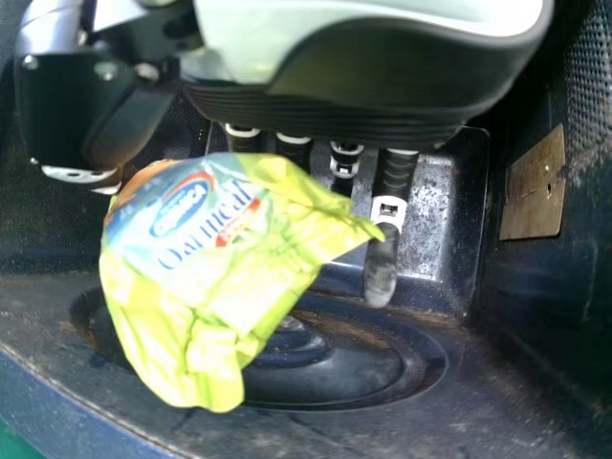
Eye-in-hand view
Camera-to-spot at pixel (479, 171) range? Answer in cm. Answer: 36.9
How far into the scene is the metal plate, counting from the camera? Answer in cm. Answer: 19.8
